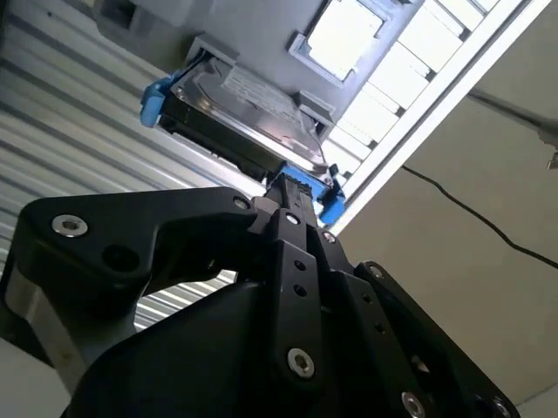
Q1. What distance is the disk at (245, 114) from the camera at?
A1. roughly 19.1 cm

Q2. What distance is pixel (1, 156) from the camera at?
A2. roughly 34.3 cm

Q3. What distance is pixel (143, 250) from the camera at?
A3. roughly 7.2 cm

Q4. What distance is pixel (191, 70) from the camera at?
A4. roughly 20.8 cm

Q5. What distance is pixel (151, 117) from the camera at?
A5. roughly 16.1 cm

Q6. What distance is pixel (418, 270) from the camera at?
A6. roughly 145.5 cm

